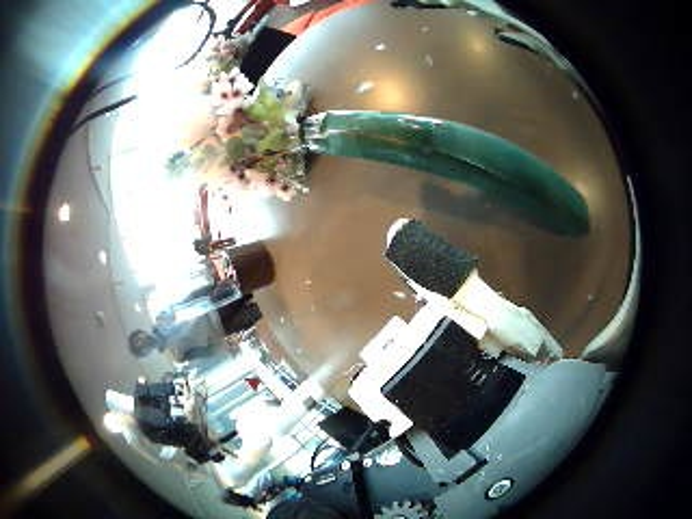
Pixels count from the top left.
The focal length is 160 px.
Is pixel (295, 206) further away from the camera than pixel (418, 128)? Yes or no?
Yes.
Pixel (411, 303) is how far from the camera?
Roughly 17.0 centimeters.
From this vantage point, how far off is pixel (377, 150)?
Roughly 9.3 centimeters.
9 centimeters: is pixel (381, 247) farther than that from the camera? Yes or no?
Yes.
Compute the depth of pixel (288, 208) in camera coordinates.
Roughly 26.4 centimeters.
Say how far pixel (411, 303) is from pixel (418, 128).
Roughly 16.4 centimeters.
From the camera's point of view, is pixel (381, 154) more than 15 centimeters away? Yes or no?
No.
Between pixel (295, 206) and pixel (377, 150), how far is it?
Roughly 18.6 centimeters.
